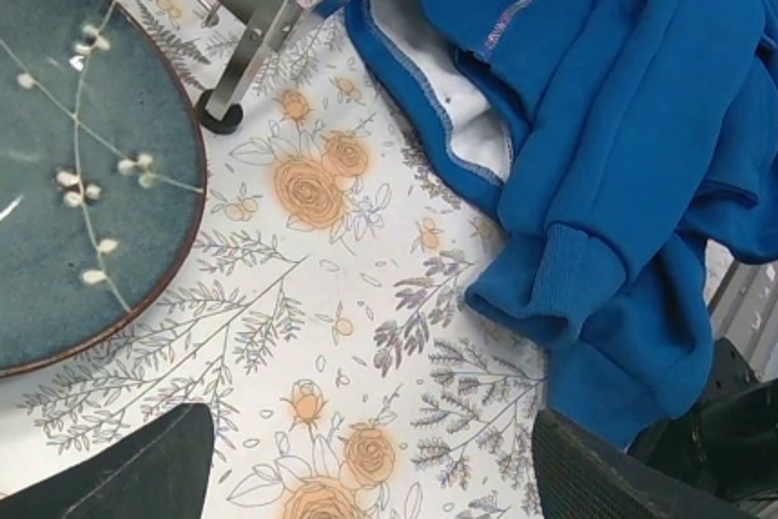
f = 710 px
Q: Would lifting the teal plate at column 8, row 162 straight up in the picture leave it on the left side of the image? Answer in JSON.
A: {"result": "yes"}
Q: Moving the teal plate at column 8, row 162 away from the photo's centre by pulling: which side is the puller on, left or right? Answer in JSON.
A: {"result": "left"}
